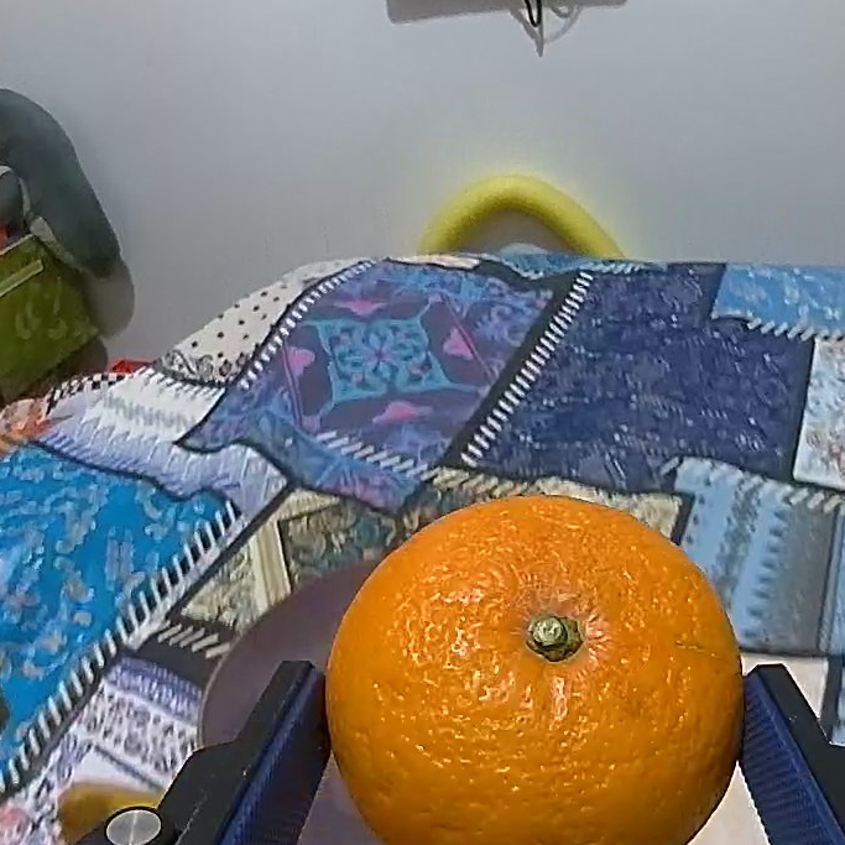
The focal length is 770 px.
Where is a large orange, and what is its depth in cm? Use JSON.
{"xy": [538, 667], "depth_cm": 9.9}
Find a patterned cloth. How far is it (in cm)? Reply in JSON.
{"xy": [772, 416], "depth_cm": 47.3}
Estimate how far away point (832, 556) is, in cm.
38.9
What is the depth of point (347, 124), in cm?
126.5
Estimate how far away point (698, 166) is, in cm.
121.4
